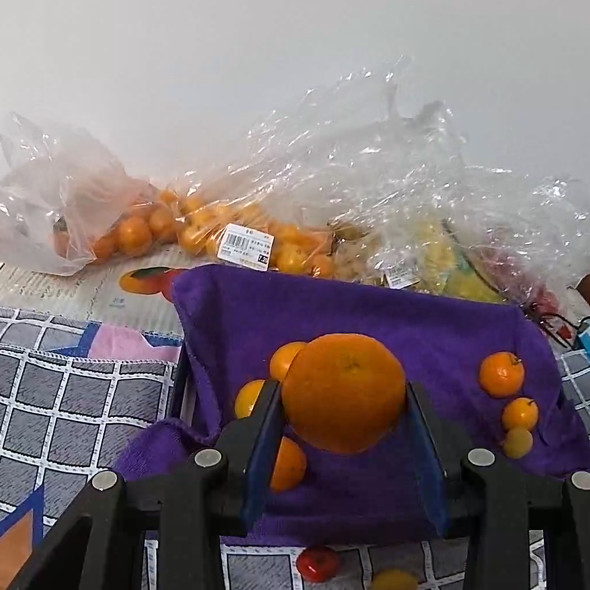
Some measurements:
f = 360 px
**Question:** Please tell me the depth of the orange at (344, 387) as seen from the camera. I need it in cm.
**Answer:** The camera is separated from the orange at (344, 387) by 10.3cm.

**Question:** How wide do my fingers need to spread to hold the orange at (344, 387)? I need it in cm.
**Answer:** The width of the orange at (344, 387) is 3.9cm.

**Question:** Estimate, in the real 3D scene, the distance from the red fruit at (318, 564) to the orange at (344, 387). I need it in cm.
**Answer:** Going straight from the red fruit at (318, 564) to the orange at (344, 387) covers 12.7cm.

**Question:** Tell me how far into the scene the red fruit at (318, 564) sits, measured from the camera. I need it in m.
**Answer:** Seen from the camera, the red fruit at (318, 564) lies at a depth of 0.152m.

